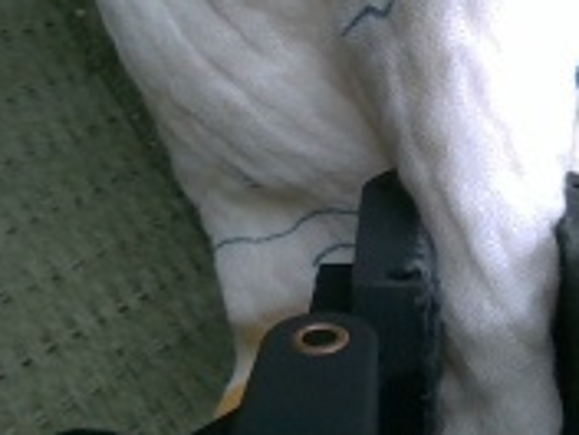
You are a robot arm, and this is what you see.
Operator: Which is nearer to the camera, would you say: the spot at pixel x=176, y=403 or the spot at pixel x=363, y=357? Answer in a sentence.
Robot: Depth-wise, of the spot at pixel x=176, y=403 and the spot at pixel x=363, y=357, the nearer is the spot at pixel x=363, y=357.
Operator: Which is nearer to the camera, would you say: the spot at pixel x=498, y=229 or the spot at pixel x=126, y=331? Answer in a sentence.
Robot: Depth-wise, of the spot at pixel x=498, y=229 and the spot at pixel x=126, y=331, the nearer is the spot at pixel x=498, y=229.
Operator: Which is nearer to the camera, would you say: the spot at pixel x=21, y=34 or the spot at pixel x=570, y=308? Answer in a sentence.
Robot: Depth-wise, of the spot at pixel x=21, y=34 and the spot at pixel x=570, y=308, the nearer is the spot at pixel x=570, y=308.
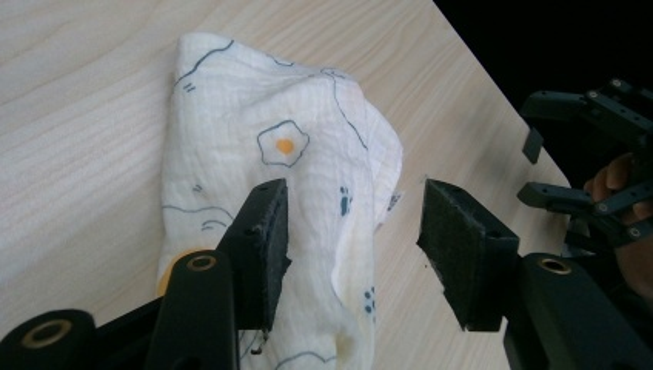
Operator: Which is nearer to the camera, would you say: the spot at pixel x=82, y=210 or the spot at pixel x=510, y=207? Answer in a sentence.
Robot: Depth-wise, of the spot at pixel x=82, y=210 and the spot at pixel x=510, y=207, the nearer is the spot at pixel x=82, y=210.
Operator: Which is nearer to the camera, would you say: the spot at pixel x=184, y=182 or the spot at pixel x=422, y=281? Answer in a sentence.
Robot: Depth-wise, of the spot at pixel x=184, y=182 and the spot at pixel x=422, y=281, the nearer is the spot at pixel x=184, y=182.
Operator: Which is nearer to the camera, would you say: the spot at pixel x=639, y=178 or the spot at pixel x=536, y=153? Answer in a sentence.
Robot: Depth-wise, of the spot at pixel x=639, y=178 and the spot at pixel x=536, y=153, the nearer is the spot at pixel x=639, y=178.
